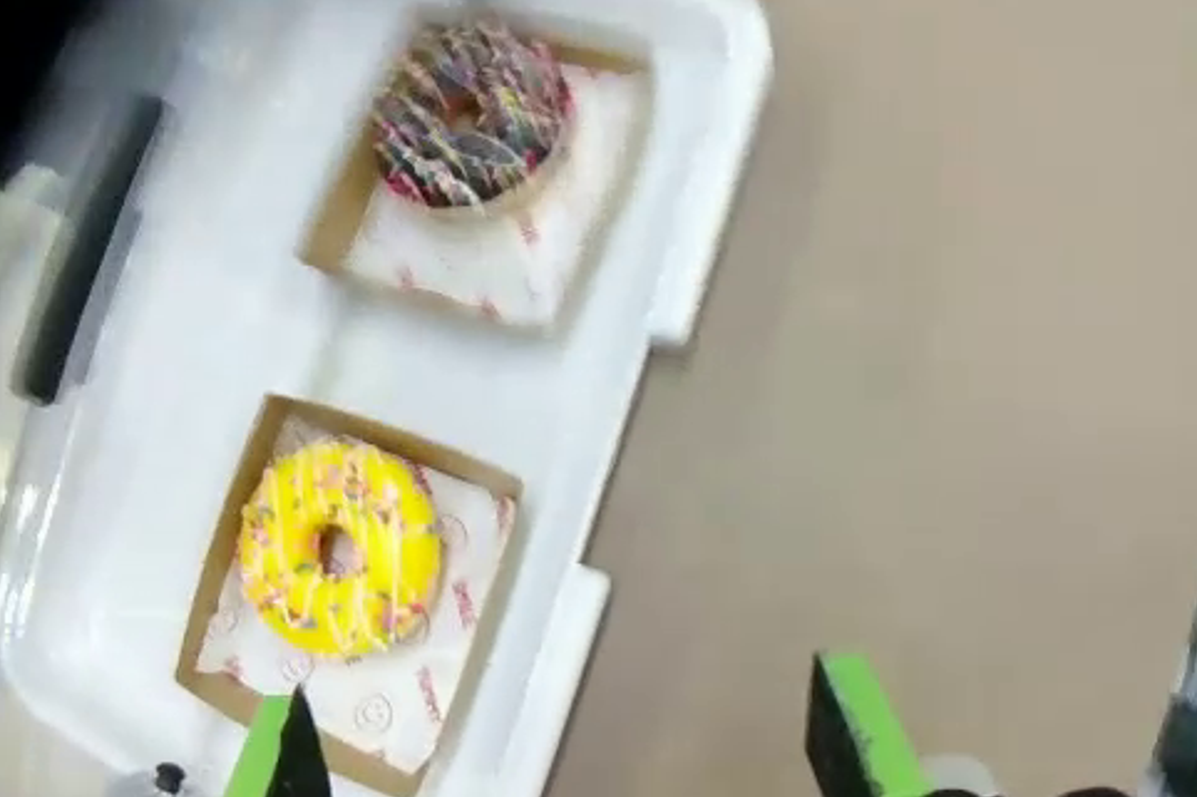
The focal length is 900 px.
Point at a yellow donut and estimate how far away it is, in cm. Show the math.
Position in the image: (351, 490)
Edges: (340, 440), (340, 656)
Size in the image = 656 − 440 = 216 px
Actual size ≈ 9.1 cm
Distance = focal length × actual size ÷ size in the image = 900 × 9.1 ÷ 216 = 37.9 cm
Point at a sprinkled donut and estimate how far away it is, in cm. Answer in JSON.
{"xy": [473, 112], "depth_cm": 38.2}
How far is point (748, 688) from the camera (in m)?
0.352
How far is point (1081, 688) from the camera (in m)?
0.317
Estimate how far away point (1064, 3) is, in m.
0.366
